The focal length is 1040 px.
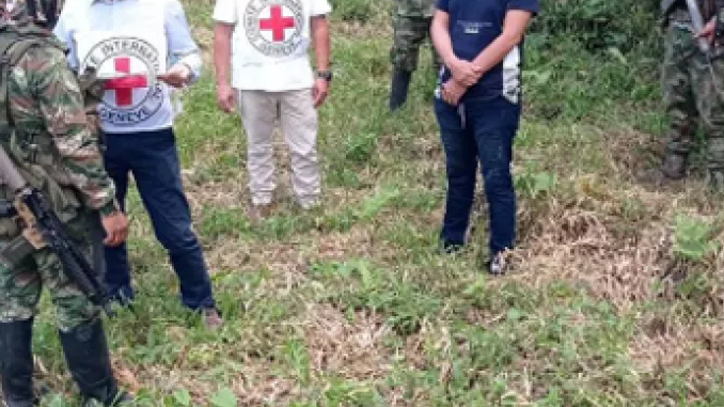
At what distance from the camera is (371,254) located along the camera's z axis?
5037 millimetres

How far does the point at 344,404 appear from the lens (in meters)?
3.83

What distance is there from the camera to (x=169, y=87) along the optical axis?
432 cm

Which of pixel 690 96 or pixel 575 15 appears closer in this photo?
pixel 690 96

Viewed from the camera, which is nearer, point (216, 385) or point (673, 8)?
point (216, 385)

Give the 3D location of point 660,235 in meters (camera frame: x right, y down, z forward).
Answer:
(1.37, 0.15, 4.73)

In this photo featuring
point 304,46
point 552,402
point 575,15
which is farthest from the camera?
point 575,15

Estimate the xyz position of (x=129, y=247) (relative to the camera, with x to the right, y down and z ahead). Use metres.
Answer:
(-1.16, 0.22, 5.27)

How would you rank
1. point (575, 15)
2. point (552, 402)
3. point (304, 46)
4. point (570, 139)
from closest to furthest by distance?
point (552, 402) → point (304, 46) → point (570, 139) → point (575, 15)

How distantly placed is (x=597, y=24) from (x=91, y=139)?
5.14 metres

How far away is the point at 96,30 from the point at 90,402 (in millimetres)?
1453

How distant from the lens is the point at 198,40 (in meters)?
9.28

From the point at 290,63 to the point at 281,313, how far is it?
1.39 m

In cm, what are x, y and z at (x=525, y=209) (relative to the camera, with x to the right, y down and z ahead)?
(81, 3, 513)

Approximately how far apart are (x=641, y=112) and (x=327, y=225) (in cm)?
248

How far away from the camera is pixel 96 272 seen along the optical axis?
3.67 metres

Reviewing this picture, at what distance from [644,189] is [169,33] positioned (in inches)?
106

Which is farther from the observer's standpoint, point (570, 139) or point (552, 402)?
point (570, 139)

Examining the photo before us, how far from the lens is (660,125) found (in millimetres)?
6440

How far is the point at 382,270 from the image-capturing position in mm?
4776

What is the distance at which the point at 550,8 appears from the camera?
7.95 meters

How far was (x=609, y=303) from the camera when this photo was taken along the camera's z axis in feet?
14.4

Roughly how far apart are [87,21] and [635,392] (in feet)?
8.40
